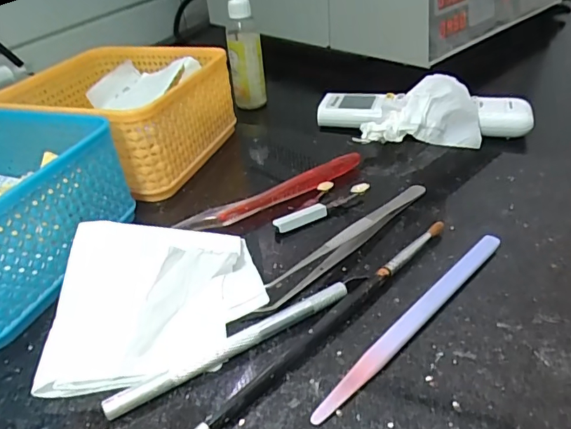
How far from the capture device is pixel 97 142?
261 millimetres

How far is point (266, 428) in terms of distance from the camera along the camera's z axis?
0.582 feet

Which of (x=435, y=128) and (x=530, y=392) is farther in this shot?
(x=435, y=128)

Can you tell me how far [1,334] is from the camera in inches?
8.58

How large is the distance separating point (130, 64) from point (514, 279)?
332mm

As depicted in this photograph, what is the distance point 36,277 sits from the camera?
0.232m

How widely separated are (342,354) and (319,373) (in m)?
0.014

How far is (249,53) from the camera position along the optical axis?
1.469 ft

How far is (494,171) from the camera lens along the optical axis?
0.312 m

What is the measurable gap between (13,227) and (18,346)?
56 millimetres

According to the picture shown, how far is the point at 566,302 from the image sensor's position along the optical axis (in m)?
0.216

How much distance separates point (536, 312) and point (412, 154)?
0.167 m

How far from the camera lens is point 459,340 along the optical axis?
0.666ft

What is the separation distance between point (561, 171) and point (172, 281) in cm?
25.4

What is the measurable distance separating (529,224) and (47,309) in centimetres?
25.9

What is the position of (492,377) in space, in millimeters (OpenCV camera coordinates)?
(82, 65, 187)

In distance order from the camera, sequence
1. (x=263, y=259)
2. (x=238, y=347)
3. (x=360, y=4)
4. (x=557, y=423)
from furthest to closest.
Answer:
(x=360, y=4) → (x=263, y=259) → (x=238, y=347) → (x=557, y=423)

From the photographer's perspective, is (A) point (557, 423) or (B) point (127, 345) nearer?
(A) point (557, 423)

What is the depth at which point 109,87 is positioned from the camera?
37.9 cm

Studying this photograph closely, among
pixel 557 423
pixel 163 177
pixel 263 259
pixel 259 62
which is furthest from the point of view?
pixel 259 62

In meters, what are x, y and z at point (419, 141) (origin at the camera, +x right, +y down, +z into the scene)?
(0.098, -0.053, 0.348)

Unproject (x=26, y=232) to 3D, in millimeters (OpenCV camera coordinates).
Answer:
(-122, 9, 224)

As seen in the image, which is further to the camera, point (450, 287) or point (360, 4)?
point (360, 4)
